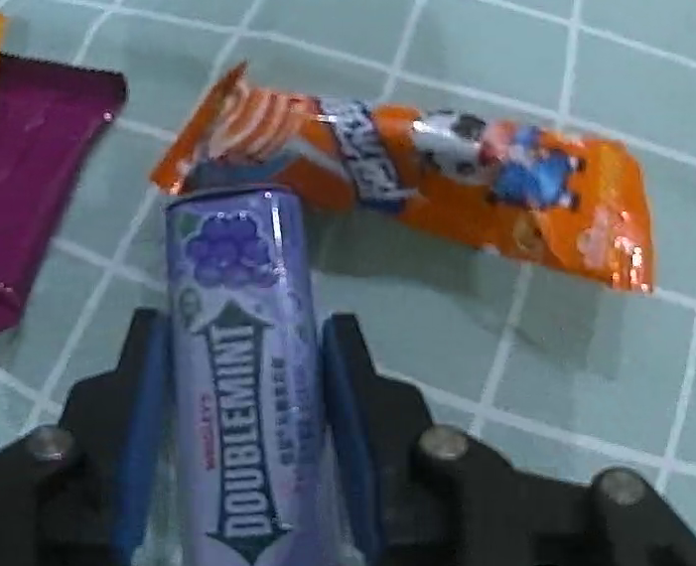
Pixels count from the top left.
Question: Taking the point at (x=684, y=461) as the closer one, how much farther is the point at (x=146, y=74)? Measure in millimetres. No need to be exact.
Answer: 39 mm.

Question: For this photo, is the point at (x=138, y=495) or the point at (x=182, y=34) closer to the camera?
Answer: The point at (x=138, y=495).

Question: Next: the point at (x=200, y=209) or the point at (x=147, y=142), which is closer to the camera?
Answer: The point at (x=200, y=209).

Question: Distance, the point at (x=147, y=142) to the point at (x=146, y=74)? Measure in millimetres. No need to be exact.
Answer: 25 mm.

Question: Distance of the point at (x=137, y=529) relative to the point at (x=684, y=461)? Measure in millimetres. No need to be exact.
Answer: 125 mm.

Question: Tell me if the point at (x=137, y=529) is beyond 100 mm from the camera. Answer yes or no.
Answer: No.

